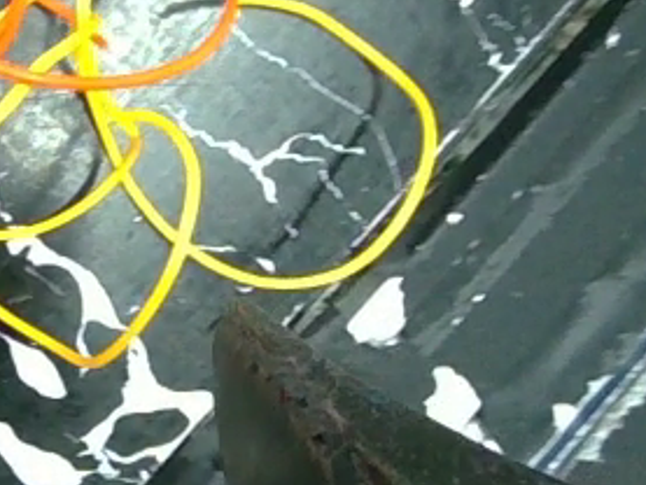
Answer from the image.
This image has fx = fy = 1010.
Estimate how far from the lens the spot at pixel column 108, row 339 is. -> approximately 8.0 inches
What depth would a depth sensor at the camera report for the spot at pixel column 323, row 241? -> approximately 8.7 inches
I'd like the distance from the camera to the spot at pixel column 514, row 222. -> approximately 9.6 inches
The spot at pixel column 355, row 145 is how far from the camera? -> approximately 8.7 inches
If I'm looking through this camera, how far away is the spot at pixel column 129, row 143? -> approximately 7.7 inches
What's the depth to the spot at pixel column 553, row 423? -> approximately 10.2 inches
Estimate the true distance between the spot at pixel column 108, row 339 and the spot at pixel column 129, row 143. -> approximately 1.6 inches
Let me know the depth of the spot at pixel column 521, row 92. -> approximately 9.3 inches
